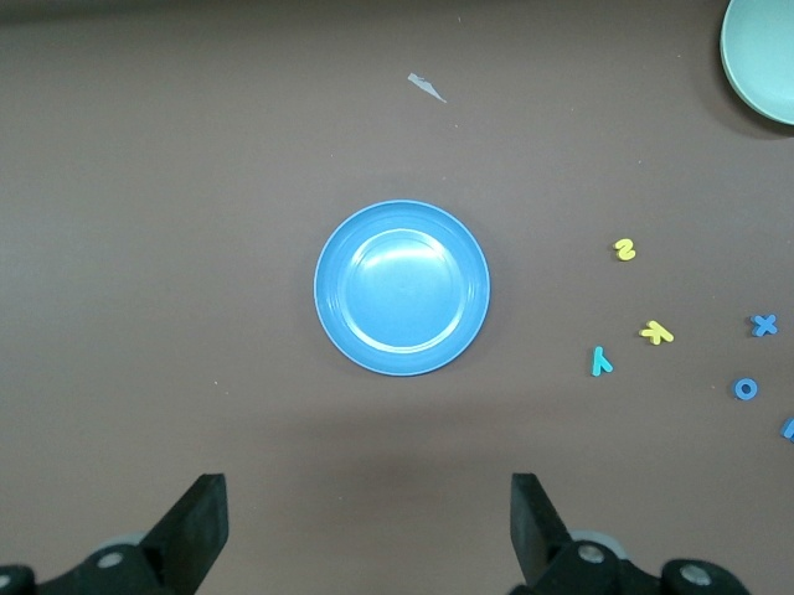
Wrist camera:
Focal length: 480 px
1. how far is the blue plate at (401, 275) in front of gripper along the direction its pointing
39.9 centimeters.
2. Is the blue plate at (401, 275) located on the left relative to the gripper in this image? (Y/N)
N.
